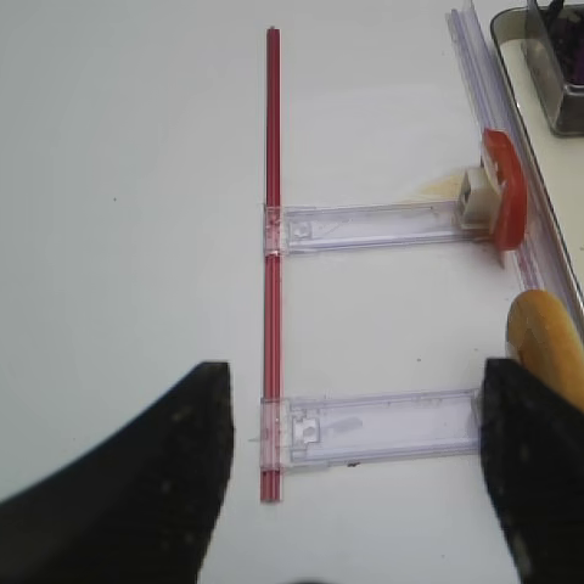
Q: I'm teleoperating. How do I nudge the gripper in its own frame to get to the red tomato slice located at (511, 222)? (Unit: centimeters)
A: The gripper should go 9.5 cm to the right, 3.7 cm down and 23.8 cm forward.
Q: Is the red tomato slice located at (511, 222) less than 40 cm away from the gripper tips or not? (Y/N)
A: Y
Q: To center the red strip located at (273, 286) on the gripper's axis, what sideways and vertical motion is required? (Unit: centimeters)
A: Aligning the claw with the red strip located at (273, 286) in gripper coordinates takes 5.1 cm to the left and 8.4 cm down.
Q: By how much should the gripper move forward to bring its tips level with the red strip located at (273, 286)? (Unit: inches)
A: Something like 9.9 in.
